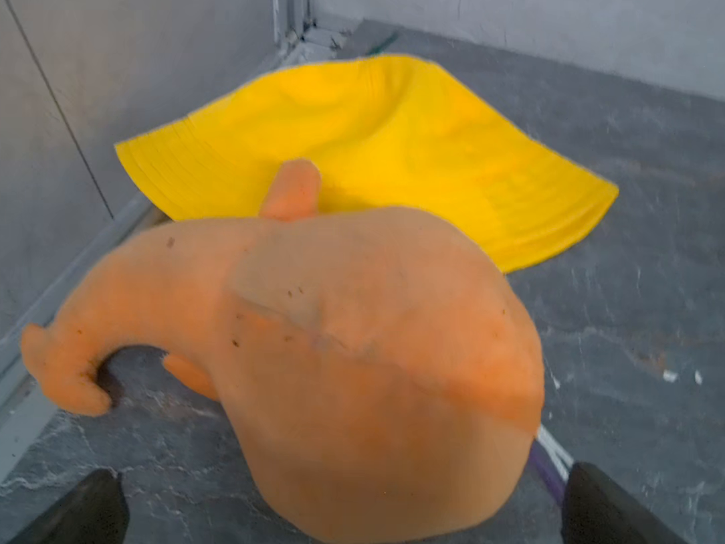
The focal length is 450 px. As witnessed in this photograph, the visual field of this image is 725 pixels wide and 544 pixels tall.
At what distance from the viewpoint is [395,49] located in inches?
15.59

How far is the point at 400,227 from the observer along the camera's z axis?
0.16 meters

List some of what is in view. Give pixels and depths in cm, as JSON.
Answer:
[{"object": "orange toy", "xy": [360, 360], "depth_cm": 13.2}]

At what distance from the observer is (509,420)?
0.14m

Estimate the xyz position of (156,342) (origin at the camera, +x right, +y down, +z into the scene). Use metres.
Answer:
(-0.087, 0.027, 0.185)

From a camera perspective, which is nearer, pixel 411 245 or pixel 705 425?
pixel 411 245

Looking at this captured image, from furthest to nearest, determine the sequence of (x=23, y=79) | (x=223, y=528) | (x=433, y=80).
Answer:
1. (x=433, y=80)
2. (x=23, y=79)
3. (x=223, y=528)

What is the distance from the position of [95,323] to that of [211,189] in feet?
0.34

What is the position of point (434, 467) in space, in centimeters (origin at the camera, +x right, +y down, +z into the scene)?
(2.0, 5.1, 13.2)

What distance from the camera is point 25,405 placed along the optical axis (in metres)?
0.20

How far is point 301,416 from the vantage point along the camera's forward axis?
0.14 m

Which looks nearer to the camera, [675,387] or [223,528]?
[223,528]

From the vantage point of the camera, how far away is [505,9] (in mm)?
398

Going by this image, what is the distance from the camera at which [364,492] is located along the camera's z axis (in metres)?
0.14

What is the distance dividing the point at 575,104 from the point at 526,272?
177 millimetres

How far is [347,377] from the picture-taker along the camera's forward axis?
132mm

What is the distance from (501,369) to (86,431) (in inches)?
7.05

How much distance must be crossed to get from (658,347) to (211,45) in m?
0.37
